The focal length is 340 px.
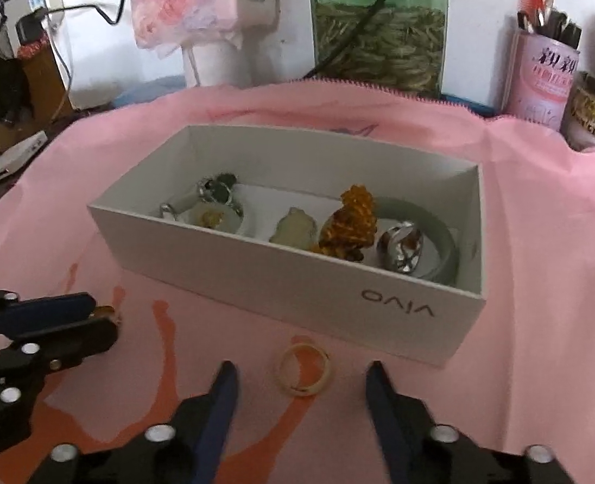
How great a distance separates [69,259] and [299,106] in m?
0.208

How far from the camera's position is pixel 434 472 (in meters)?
0.058

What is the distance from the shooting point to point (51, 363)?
0.104m

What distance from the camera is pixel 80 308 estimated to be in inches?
5.74

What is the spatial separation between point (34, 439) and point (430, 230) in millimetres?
239

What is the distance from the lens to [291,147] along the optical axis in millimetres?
196

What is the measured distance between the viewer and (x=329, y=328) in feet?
0.440

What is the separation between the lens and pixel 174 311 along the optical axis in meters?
0.156

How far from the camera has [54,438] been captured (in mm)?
104

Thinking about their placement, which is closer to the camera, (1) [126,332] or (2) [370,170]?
(1) [126,332]

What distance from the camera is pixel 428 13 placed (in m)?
0.205

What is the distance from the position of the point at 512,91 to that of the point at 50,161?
489 millimetres

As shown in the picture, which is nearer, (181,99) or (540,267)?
(540,267)

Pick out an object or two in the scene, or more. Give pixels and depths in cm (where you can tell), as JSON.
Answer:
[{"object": "pale green bangle", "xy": [448, 252]}, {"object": "brown stone", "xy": [400, 252], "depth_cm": 15.2}, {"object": "pale carved pendant", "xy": [295, 228], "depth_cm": 18.7}]

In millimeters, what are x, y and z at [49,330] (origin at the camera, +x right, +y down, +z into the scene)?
(-108, 34, 112)

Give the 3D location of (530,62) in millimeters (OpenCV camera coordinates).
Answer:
(196, -164, 205)

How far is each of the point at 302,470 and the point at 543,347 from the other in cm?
12.2

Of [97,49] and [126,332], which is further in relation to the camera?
[97,49]
